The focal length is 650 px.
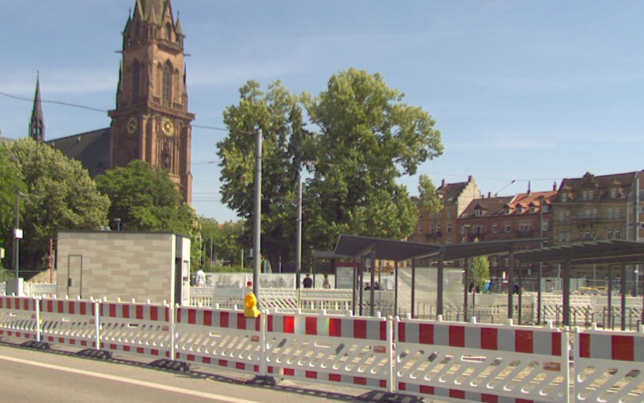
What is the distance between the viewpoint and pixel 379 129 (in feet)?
202

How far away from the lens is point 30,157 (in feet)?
225

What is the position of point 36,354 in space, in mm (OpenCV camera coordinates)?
(-5710, 2942, 12208)

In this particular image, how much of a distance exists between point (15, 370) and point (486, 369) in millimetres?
8926

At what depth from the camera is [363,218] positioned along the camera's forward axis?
58.2 metres

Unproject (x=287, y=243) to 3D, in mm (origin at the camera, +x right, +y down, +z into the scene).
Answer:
(-3265, 3828, 60503)

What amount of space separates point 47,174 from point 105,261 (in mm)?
54774

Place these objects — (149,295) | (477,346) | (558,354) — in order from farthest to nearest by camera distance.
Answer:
(149,295), (477,346), (558,354)

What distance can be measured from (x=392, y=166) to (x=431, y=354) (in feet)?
148

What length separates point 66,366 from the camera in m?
10.4

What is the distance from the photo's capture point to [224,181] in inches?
2459

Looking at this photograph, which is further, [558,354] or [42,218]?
[42,218]

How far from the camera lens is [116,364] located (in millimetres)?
11108

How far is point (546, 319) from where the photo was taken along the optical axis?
24.4 meters

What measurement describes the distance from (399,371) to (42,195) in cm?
6203

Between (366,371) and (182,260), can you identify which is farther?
(182,260)

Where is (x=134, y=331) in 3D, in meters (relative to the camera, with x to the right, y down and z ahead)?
(-5.76, 3.85, 19.06)

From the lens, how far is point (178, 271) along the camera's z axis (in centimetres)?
2070

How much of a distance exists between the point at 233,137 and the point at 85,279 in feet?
155

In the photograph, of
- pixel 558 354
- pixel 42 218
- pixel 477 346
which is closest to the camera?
pixel 558 354

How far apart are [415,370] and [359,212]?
152ft

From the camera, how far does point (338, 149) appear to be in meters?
57.8

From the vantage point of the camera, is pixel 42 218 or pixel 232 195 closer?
pixel 232 195
